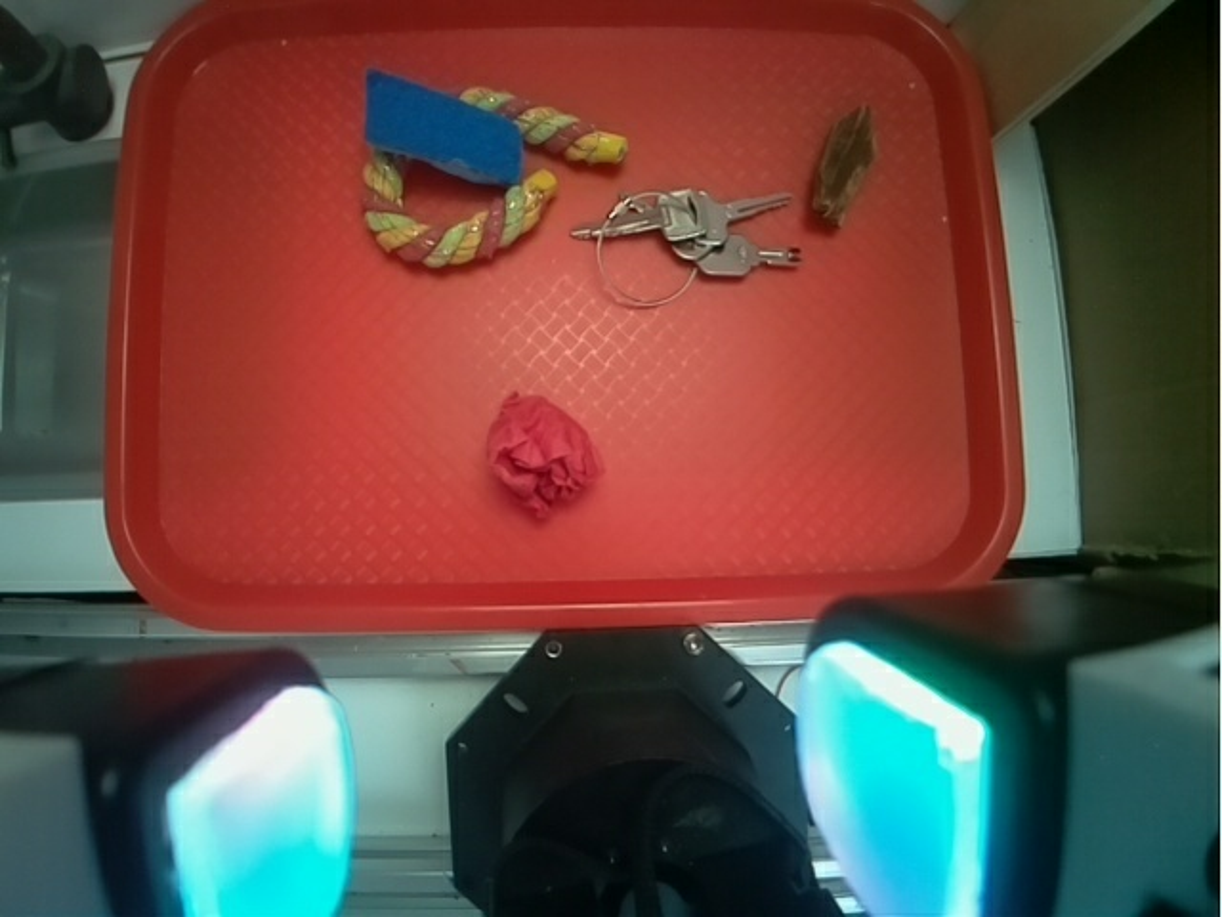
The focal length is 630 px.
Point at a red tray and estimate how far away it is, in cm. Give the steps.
Position in the image: (174, 554)
Endpoints: (109, 316), (1009, 316)
Size in the image = 1009 − 109 = 900 px
Actual size ≈ 41.5 cm
Distance = focal length × actual size ÷ size in the image = 630 × 41.5 ÷ 900 = 29.1 cm
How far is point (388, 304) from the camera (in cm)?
28.7
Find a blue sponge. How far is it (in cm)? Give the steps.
Position in the image: (443, 127)
Endpoints: (368, 106), (521, 159)
Size in the image = √((521 − 368)² + (159 − 106)²) = 162 px
Actual size ≈ 6.7 cm
Distance = focal length × actual size ÷ size in the image = 630 × 6.7 ÷ 162 = 26.1 cm
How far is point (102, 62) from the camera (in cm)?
28.7
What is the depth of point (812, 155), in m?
0.296
